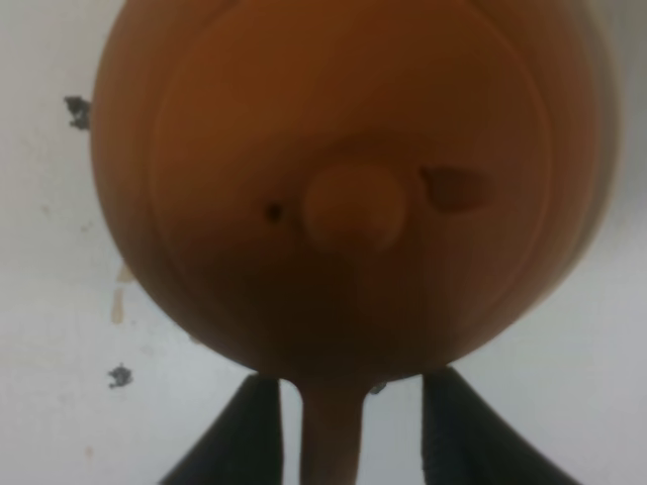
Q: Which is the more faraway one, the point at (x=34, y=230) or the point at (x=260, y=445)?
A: point at (x=34, y=230)
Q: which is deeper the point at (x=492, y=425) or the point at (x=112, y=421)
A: point at (x=112, y=421)
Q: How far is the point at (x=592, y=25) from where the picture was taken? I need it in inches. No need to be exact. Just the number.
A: 5
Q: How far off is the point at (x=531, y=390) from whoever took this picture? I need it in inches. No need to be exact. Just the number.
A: 6
